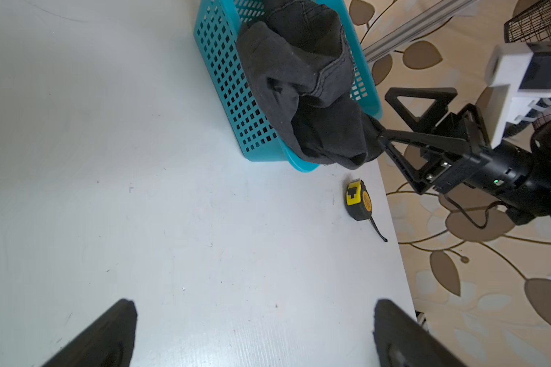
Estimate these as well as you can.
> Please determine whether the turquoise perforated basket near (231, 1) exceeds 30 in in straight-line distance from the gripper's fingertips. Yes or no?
No
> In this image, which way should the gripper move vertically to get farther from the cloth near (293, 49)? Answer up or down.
Down
